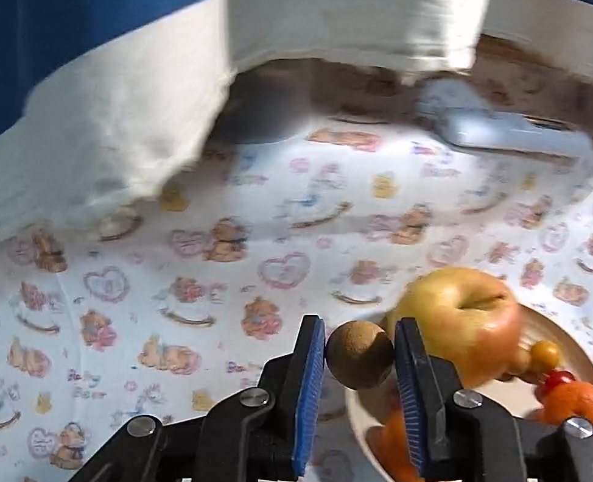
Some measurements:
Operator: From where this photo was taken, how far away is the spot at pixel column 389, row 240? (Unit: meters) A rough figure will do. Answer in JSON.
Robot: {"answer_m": 0.27}
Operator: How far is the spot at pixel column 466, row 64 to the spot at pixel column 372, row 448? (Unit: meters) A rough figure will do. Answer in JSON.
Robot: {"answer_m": 0.21}
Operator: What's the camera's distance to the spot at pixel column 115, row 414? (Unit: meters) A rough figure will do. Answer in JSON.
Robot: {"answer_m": 0.22}
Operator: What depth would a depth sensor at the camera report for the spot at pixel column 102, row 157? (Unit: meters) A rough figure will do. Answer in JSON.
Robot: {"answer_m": 0.09}
